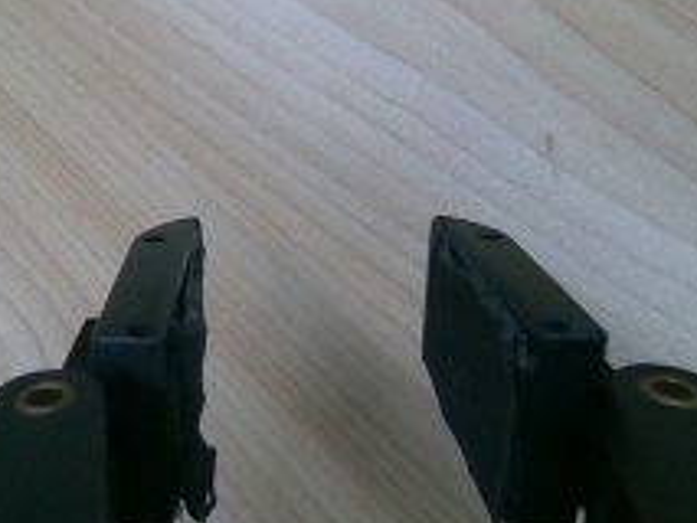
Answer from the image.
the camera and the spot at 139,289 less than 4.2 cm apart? Nope.
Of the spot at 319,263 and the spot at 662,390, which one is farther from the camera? spot at 319,263
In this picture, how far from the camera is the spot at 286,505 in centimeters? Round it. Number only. 13
